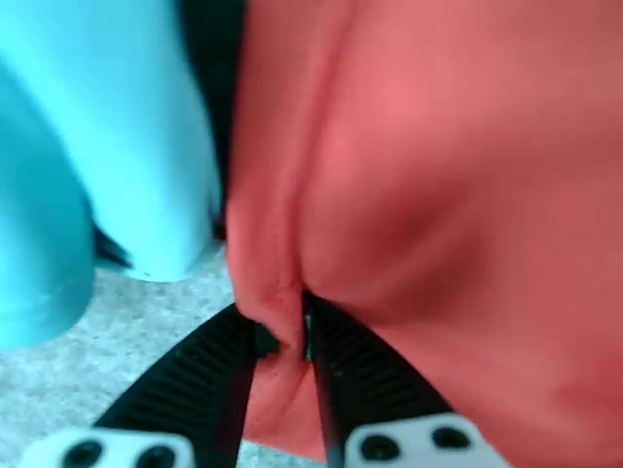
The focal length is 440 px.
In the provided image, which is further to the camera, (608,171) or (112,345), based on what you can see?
(112,345)

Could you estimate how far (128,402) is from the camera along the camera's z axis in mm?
85

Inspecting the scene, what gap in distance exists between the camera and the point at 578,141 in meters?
0.093

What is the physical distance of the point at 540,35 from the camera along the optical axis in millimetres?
83

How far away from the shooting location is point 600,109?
8.9cm

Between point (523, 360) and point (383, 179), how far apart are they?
0.072 metres

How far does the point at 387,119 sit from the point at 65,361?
0.123 m

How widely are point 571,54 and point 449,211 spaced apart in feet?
0.130

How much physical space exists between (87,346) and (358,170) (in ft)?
0.329

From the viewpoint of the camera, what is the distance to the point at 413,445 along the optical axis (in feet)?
0.242

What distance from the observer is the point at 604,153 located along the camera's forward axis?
0.093 m

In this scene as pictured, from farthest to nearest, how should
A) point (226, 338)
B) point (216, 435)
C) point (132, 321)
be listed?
point (132, 321), point (226, 338), point (216, 435)

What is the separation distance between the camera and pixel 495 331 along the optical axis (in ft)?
0.409

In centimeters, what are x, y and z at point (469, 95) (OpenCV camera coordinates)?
(3.4, -2.7, 9.0)

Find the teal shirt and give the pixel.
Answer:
(108, 128)

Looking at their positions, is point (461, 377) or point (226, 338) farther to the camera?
point (461, 377)

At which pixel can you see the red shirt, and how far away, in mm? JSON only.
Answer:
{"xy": [438, 175], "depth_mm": 101}

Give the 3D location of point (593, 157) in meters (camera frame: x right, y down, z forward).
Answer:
(0.062, -0.015, 0.094)

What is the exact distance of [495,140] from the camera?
0.310 ft
